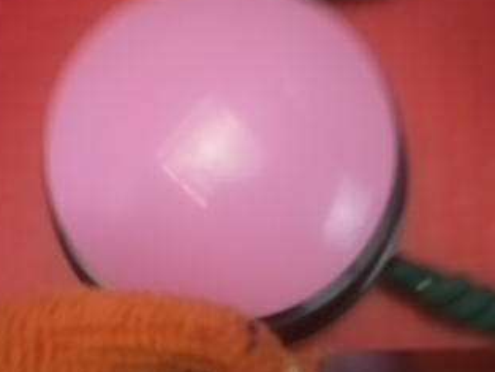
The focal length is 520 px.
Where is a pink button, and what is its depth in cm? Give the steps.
Position in the image: (222, 146)
Opposite edges: (50, 105), (396, 175)
Size in the image = sqrt((396 - 50)^2 + (175 - 105)^2) = 353 px
Real size ≈ 6.9 cm
Depth = focal length * real size / size in the image = 520 * 6.9 / 353 = 10.2 cm
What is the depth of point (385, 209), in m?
0.10
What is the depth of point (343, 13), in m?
0.14
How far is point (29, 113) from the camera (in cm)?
13.9
